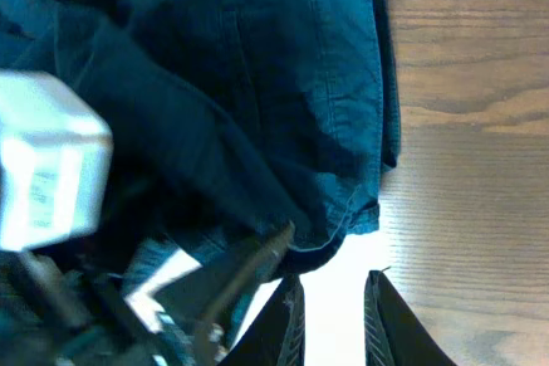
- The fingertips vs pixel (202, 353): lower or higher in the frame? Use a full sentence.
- In the frame, the fingertips appear higher than pixel (202, 353).
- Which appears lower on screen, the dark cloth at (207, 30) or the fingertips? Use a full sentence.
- The fingertips are lower in the shot.
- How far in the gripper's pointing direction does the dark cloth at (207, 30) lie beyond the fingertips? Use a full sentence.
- Along the gripper's pointing direction, the dark cloth lies ahead of the fingertips by 25 cm.
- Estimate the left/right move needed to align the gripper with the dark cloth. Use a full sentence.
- Taken left-right from the claw, the dark cloth is located 10 cm left.
